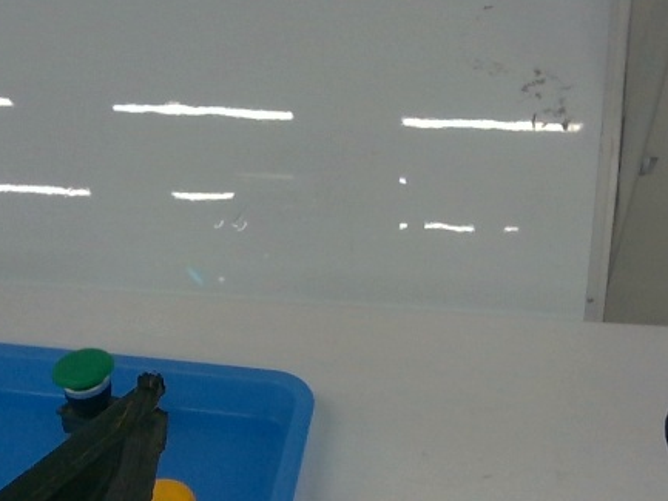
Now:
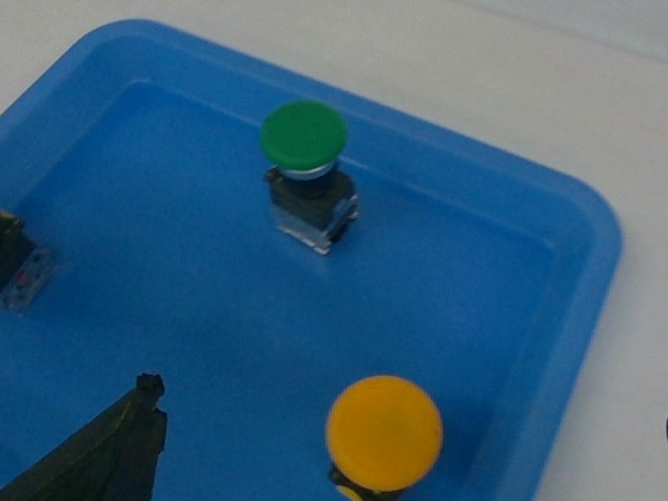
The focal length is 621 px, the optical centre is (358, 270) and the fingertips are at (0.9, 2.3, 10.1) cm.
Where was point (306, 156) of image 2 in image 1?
[85, 379]
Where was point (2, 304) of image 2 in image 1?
out of view
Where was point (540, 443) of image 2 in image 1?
out of view
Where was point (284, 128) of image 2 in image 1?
[67, 365]
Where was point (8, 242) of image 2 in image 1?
out of view
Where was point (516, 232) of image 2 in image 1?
[249, 417]
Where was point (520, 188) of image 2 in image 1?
[244, 386]
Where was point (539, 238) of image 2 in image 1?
[266, 417]
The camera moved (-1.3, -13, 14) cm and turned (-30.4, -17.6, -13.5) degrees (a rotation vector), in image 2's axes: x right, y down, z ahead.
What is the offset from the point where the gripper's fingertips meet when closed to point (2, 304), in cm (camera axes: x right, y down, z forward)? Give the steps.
In image 1: out of view, so can't triangulate
Depth ≈ 29.9 cm
Right of the camera = (x - centre x) · depth / focal length = (2 - 358) · 29.9 / 621 = -17.1 cm
Down from the camera = (y - centre y) · depth / focal length = (304 - 270) · 29.9 / 621 = 1.6 cm
Offset = (right, down, depth) - fingertips = (-17.1, 1.6, 29.9) - (0.9, 2.3, 10.1) = (-18.0, -0.7, 19.8) cm
Between the fingers? no
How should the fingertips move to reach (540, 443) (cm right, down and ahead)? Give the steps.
In image 1: out of view, so can't triangulate
Depth ≈ 26.2 cm
Right of the camera = (x - centre x) · depth / focal length = (540 - 358) · 26.2 / 621 = 7.7 cm
Down from the camera = (y - centre y) · depth / focal length = (443 - 270) · 26.2 / 621 = 7.3 cm
Offset = (right, down, depth) - fingertips = (7.7, 7.3, 26.2) - (0.9, 2.3, 10.1) = (6.8, 5.0, 16.1) cm
Between the fingers? no
